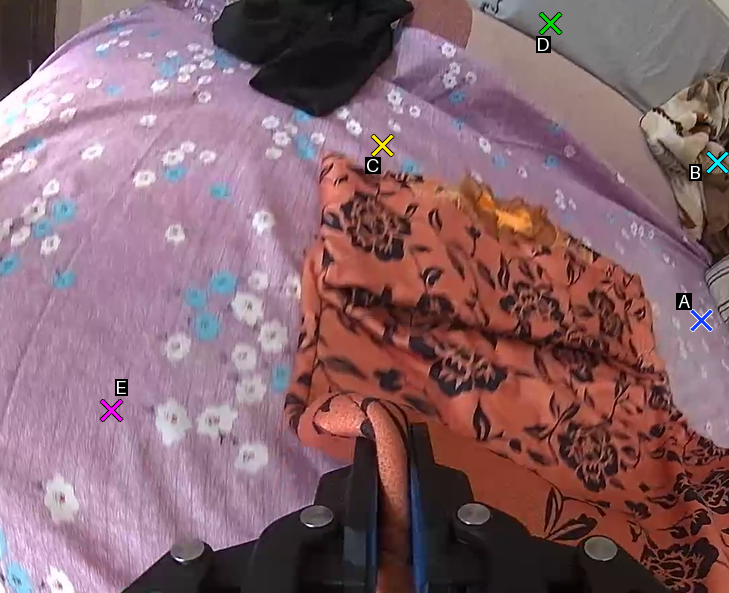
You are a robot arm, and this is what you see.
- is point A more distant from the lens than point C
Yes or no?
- yes
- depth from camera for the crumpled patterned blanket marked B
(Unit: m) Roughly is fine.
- around 0.63 metres
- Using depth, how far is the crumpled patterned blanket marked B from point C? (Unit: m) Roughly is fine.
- around 0.77 metres
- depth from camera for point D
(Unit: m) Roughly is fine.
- around 0.60 metres
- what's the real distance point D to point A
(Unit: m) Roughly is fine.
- around 0.64 metres
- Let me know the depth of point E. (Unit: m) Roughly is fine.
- around 0.21 metres
